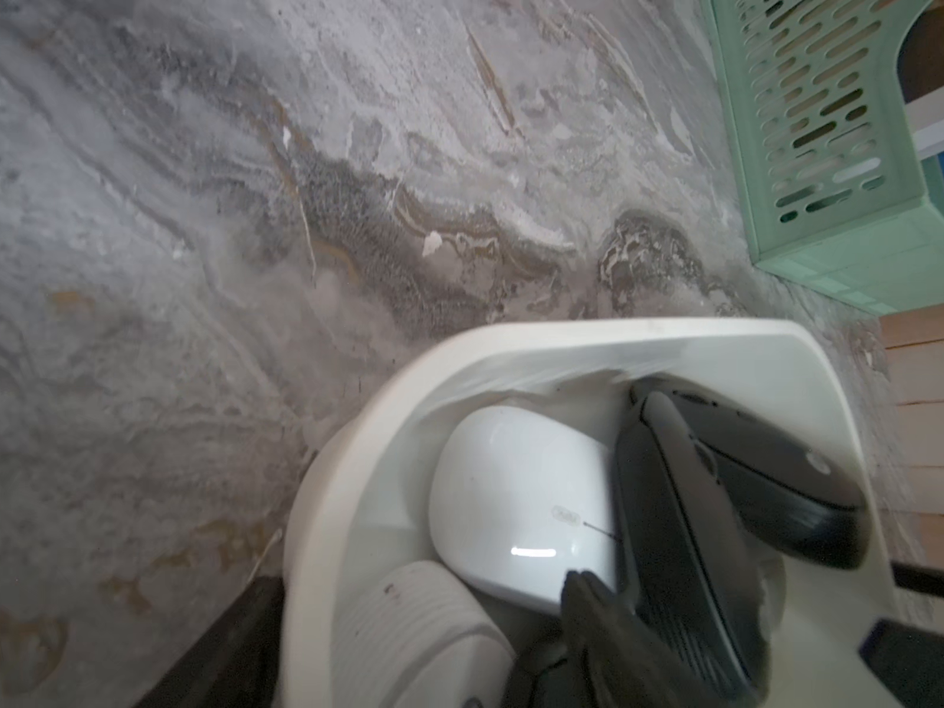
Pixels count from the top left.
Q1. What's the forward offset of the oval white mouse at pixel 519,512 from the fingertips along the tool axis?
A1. 0.025 m

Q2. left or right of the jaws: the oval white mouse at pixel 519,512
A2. right

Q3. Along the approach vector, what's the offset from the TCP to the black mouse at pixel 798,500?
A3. 0.046 m

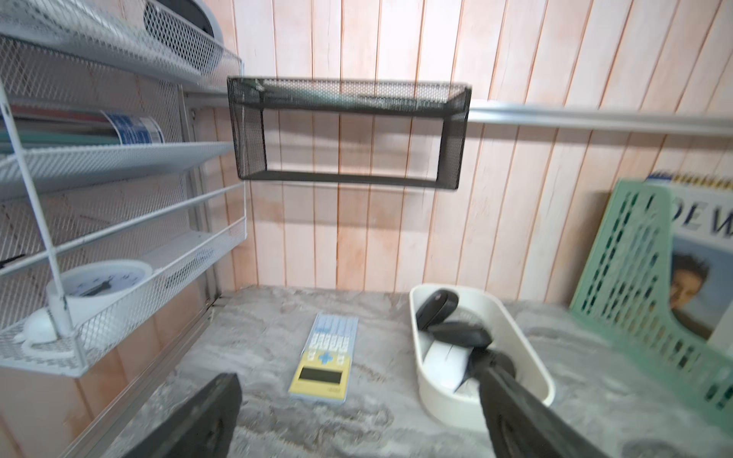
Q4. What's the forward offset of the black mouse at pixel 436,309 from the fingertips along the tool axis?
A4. 0.291 m

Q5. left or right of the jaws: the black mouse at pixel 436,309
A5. right

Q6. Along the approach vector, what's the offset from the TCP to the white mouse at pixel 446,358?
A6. 0.204 m

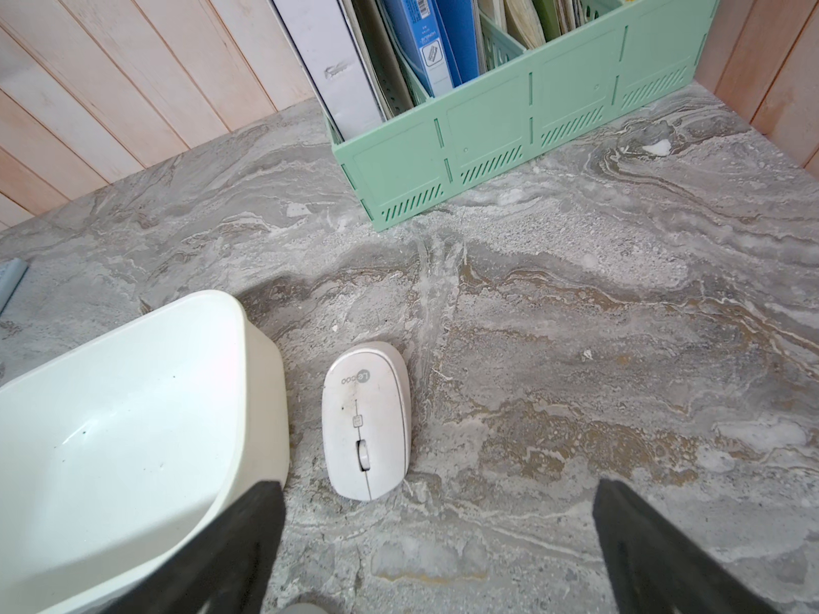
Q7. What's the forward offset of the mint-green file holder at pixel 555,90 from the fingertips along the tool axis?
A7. 0.265 m

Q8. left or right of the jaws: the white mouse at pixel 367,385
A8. left

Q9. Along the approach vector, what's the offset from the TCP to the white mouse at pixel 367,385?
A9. 0.120 m

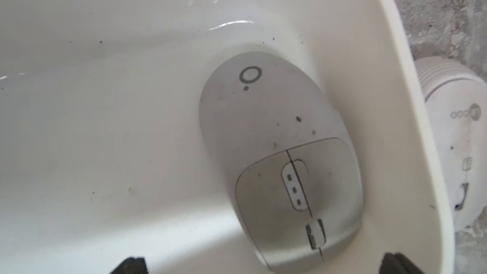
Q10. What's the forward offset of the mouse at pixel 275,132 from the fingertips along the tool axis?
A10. 0.043 m

